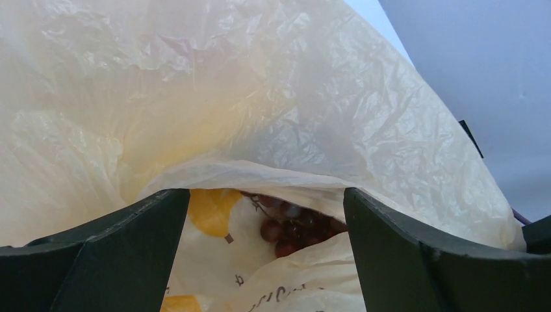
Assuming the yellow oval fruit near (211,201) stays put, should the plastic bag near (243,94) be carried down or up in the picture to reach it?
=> down
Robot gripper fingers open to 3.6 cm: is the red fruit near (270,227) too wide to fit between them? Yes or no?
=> No
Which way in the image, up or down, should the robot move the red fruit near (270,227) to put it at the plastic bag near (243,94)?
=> up
